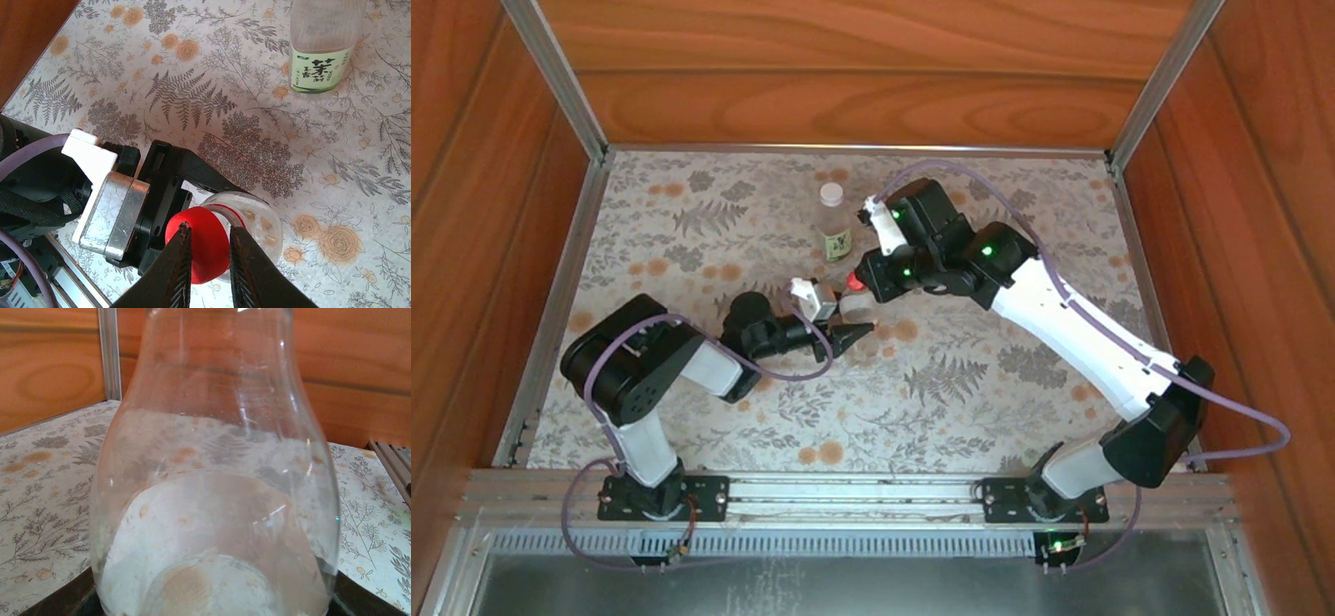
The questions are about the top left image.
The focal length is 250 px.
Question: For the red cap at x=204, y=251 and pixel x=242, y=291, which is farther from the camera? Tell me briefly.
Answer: The red cap at x=204, y=251 sits farther back.

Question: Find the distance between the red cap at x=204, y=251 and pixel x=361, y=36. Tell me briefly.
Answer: Just about 384 millimetres.

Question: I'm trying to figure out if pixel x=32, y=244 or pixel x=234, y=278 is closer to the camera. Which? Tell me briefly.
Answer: Going with pixel x=234, y=278.

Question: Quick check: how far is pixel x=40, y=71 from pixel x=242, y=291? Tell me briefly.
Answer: Straight line: 606 millimetres.

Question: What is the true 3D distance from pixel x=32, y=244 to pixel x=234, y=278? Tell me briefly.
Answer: Straight line: 452 millimetres.

